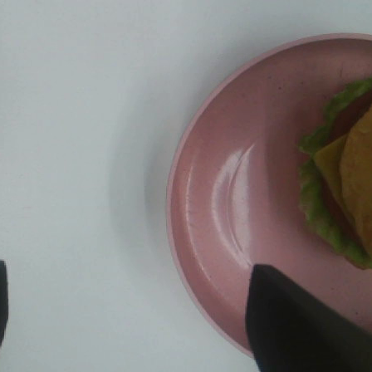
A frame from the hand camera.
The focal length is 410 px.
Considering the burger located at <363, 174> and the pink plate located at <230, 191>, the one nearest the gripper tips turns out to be the burger.
